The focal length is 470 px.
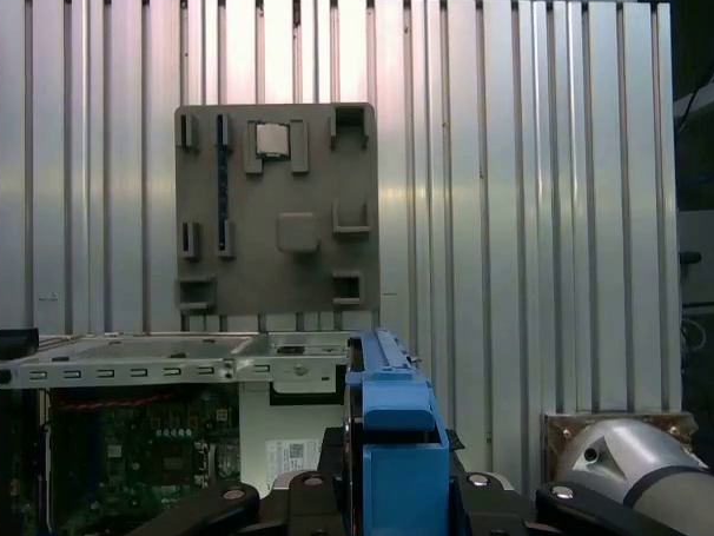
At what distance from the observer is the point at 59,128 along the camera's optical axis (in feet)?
1.582

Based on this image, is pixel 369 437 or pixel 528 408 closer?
pixel 369 437

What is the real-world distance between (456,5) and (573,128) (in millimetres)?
187

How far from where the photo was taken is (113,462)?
1.509 feet

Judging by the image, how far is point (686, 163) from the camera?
137.7 centimetres

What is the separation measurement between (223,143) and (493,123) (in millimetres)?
286

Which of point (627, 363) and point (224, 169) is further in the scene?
point (627, 363)

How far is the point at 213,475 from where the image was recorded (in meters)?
0.460

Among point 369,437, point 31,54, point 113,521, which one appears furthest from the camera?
point 31,54

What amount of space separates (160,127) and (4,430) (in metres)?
0.337

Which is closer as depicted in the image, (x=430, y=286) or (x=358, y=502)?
(x=358, y=502)

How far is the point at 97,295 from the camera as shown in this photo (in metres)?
0.479

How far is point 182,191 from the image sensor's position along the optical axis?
1.574 feet

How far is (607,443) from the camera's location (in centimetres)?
46.1

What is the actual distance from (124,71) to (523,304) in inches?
19.37

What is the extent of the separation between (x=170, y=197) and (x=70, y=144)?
0.118m

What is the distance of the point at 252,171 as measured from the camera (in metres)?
0.474

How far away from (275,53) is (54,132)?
0.244m

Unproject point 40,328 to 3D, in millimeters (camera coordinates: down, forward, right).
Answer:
(62, 474, -324)

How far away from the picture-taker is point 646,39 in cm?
51.8

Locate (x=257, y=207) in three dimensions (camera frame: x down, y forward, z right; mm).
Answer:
(-62, 483, -103)

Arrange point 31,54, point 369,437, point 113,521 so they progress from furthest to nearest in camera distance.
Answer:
point 31,54, point 113,521, point 369,437

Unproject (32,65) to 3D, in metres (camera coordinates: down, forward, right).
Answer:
(-0.212, 0.484, -0.340)
